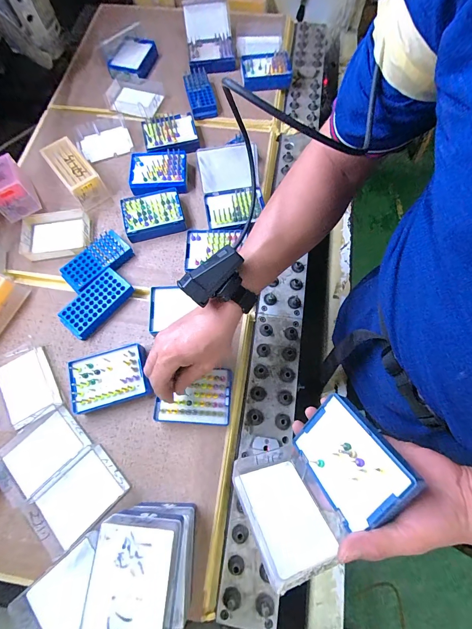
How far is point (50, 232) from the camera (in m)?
0.510
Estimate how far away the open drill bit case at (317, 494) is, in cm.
28.7
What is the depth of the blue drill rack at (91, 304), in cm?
47.8
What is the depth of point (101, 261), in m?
0.479
